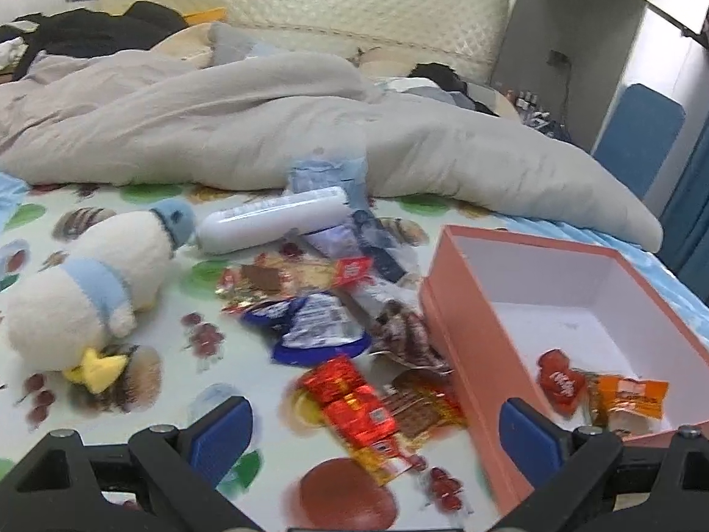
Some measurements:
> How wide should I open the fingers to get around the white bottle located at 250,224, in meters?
About 0.056 m across.
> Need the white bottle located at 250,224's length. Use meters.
Roughly 0.217 m at its longest.
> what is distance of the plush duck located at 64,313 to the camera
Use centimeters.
About 33.7 cm from the camera.
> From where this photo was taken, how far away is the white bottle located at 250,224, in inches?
Around 23.5 in.
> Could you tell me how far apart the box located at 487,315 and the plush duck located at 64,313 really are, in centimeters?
Estimated: 40.2 cm.
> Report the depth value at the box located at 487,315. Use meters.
I'd estimate 0.445 m.
